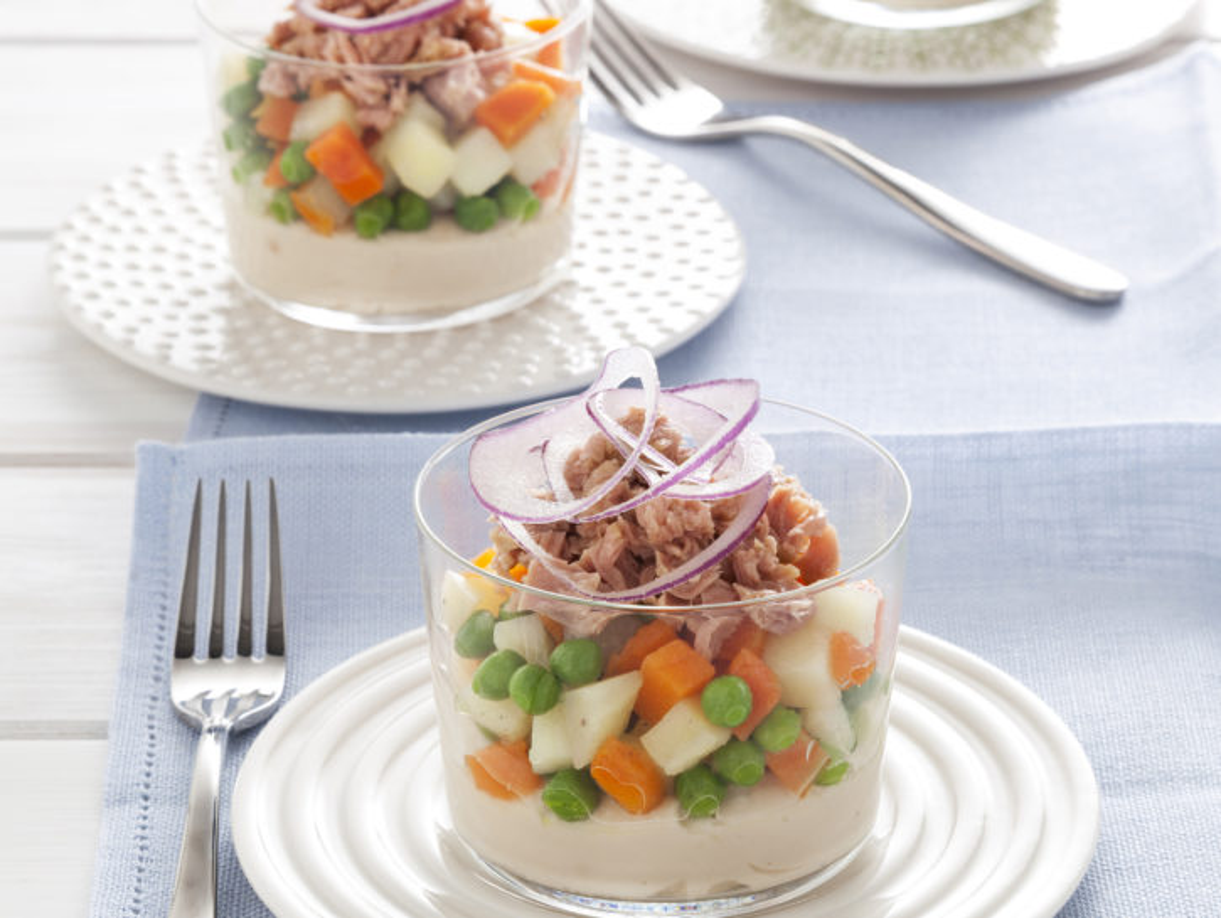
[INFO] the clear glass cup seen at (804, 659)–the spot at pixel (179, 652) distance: 6.6 inches.
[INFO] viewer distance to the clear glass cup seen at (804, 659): 19.5 inches.
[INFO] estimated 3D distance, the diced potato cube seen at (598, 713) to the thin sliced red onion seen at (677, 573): 1.1 inches.
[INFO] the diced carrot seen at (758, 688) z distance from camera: 19.4 inches.
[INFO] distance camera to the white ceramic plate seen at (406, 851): 21.0 inches.
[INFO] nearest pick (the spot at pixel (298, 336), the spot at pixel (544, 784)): The spot at pixel (544, 784).
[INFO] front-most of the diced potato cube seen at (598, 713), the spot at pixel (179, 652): The diced potato cube seen at (598, 713).
